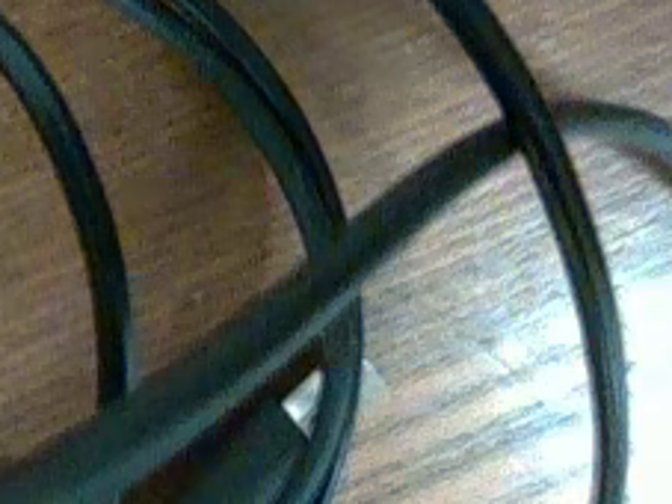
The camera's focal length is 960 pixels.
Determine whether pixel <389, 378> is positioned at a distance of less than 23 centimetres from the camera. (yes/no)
yes
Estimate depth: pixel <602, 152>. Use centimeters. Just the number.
15
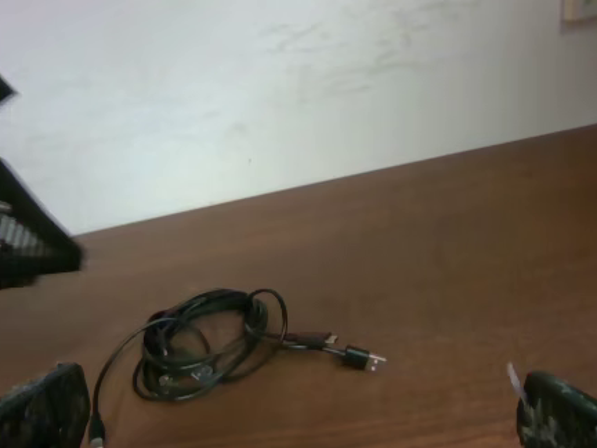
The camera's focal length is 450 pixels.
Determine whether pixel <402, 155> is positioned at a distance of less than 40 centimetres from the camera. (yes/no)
no
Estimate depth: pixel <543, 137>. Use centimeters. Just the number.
60
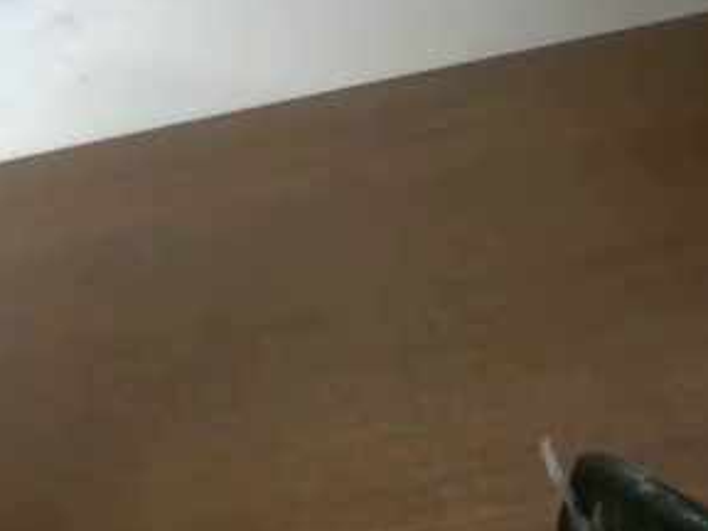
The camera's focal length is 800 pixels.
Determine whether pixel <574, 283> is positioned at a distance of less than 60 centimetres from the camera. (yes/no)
yes
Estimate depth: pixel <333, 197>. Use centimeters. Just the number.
50
